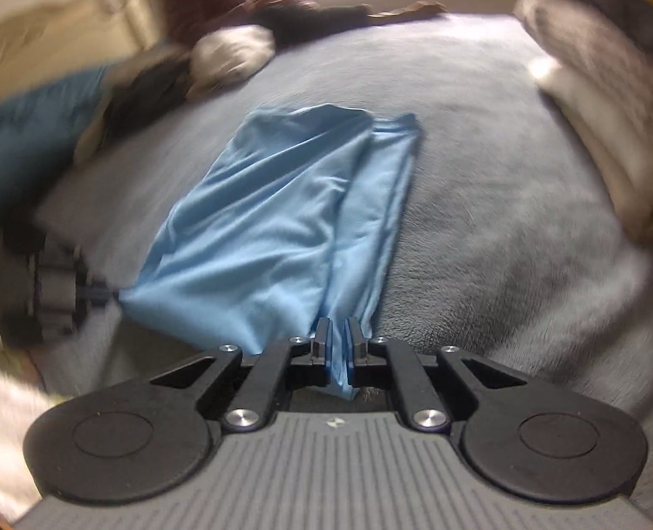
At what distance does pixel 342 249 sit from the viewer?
0.757 ft

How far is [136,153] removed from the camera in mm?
527

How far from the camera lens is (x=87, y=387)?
0.231 metres

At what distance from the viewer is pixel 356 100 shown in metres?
0.388

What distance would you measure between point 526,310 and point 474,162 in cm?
14.9

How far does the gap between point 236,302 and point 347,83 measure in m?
0.389

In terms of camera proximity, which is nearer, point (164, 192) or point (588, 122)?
point (588, 122)

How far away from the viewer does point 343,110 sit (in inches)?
12.27

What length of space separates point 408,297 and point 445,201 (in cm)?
9.1

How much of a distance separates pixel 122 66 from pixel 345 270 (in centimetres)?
93.0

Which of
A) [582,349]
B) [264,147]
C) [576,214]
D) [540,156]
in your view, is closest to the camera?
[582,349]

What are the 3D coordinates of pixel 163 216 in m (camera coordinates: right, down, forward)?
(-0.201, -0.058, 0.347)

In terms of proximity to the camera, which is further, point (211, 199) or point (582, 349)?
point (211, 199)

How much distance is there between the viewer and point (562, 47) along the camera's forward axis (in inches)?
7.34

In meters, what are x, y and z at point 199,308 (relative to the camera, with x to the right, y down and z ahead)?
(-0.097, 0.034, 0.226)

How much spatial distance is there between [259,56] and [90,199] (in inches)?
19.60

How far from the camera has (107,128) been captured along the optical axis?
634 mm

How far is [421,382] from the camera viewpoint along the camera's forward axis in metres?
0.070

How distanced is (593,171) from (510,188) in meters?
0.103

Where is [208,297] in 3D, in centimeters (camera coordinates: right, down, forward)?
(-9.1, 2.6, 23.0)

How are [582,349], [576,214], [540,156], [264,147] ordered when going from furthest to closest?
[264,147] > [540,156] > [576,214] > [582,349]

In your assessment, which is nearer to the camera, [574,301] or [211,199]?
[574,301]

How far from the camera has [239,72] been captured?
1.899 ft
